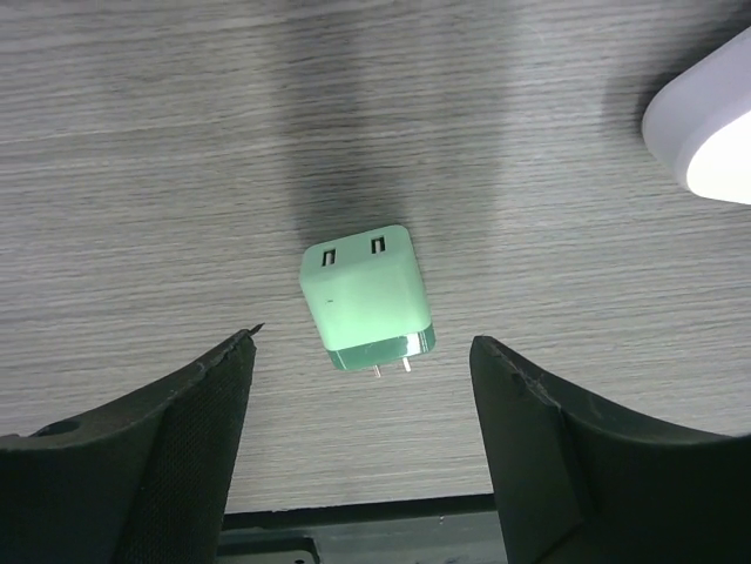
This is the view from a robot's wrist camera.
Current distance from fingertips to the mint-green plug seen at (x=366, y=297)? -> ~1.6 centimetres
